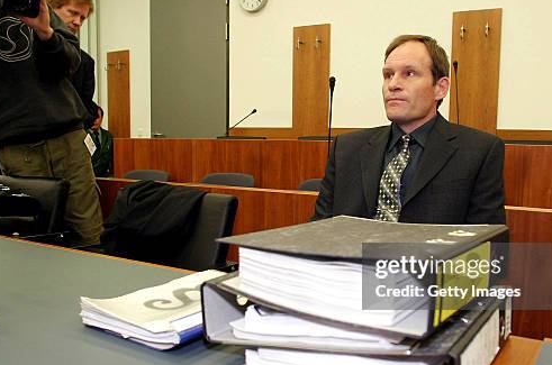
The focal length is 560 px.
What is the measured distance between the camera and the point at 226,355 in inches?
31.1

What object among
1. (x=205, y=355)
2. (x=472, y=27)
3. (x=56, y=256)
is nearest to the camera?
(x=205, y=355)

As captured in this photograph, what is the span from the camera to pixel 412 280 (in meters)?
0.61

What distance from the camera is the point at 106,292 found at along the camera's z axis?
3.54 ft

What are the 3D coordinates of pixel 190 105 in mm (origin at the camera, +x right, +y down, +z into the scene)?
(-1120, -1018, 7474)

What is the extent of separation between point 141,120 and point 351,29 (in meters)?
3.48

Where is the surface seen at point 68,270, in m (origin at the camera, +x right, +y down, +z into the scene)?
(-0.46, 0.19, 1.25)

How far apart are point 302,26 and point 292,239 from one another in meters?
6.06

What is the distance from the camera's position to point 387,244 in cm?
65

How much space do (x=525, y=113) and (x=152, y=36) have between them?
5.02 m

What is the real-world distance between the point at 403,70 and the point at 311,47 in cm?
458

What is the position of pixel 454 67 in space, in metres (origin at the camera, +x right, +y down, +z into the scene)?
(1.55, -0.99, 4.82)

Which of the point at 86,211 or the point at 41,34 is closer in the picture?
the point at 41,34

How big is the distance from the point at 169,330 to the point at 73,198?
206 centimetres

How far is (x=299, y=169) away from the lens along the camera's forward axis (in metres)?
3.79

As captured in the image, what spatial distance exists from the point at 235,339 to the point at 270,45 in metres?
6.30

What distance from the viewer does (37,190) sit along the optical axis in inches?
84.2

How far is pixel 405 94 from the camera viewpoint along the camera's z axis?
6.32 ft

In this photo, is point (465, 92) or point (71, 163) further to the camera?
point (465, 92)

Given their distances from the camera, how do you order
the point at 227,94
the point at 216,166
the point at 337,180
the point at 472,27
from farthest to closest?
the point at 227,94 > the point at 472,27 > the point at 216,166 > the point at 337,180

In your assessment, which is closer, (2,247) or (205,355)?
(205,355)

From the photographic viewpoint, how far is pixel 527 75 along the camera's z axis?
5121mm

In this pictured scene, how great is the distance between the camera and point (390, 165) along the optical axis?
1.88 metres
